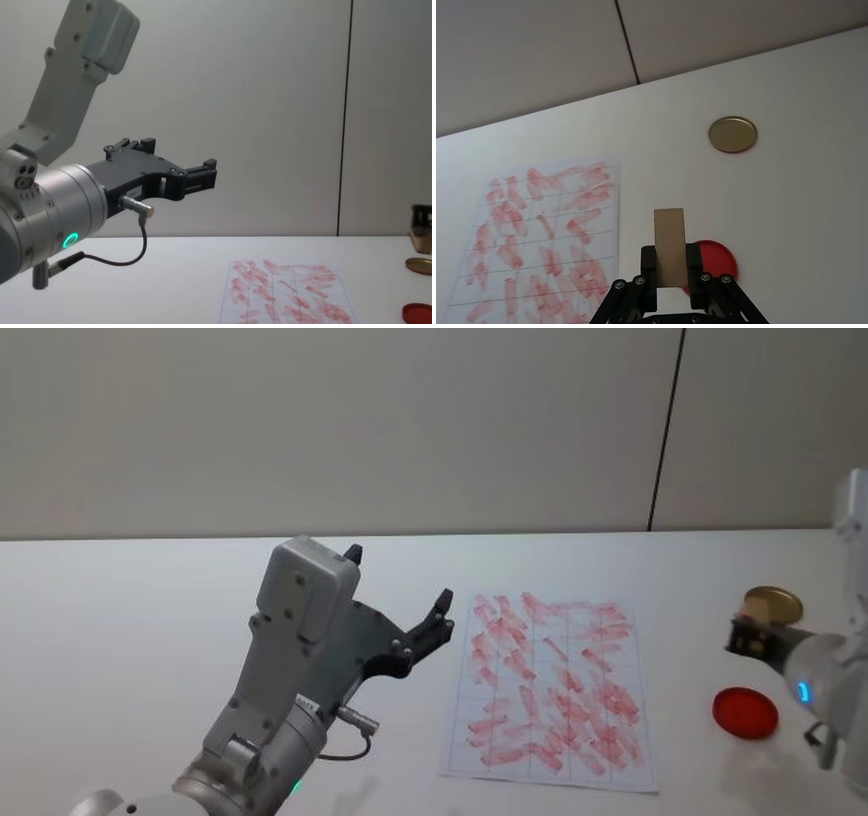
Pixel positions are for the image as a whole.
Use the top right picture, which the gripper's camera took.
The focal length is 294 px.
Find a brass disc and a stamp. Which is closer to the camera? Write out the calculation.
Brass disc: at (733, 134), depth: about 40.3 cm
Stamp: at (670, 244), depth: about 16.8 cm
Depths: 16.8 < 40.3
Closer to the camera: stamp
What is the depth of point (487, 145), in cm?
47.4
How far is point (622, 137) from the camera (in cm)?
43.6
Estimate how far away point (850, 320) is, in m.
0.263
